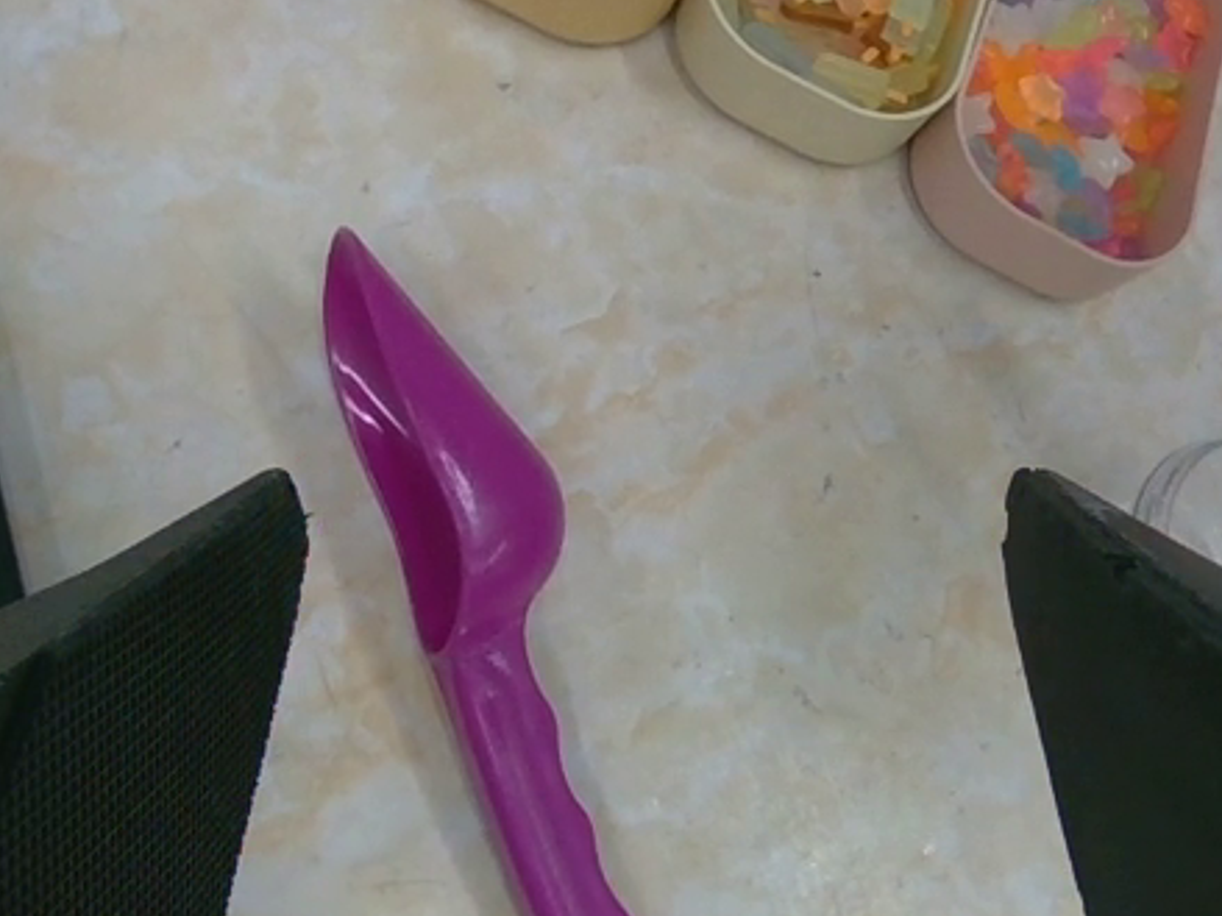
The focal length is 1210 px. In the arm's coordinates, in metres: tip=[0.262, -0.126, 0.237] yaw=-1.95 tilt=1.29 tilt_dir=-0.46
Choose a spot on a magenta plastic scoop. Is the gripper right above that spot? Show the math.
Magenta plastic scoop: pixel (457, 471)
Going straight down, the gripper lands at: (455, 699)
Error right in the image ~ -0.007 m
Error up in the image ~ 0.054 m
Image right, in the arm's axes = (cos(yaw), sin(yaw)) = (cos(-1.95), sin(-1.95)) = (-0.370, -0.929)
Image up, in the arm's axes = (-sin(yaw), cos(yaw)) = (0.929, -0.370)
Move = error right * image right + error up * image up = -0.007 * (-0.370, -0.929) + 0.054 * (0.929, -0.370) = (0.053, -0.013) m
Target = tip + move = (0.262, -0.126) + (0.053, -0.013) = (0.315, -0.139) m
Distance to move = sqrt(0.053**2 + (-0.013)**2) = 0.055 m
Lined up (within 0.02 m)? 0.055 >= 0.02, so no
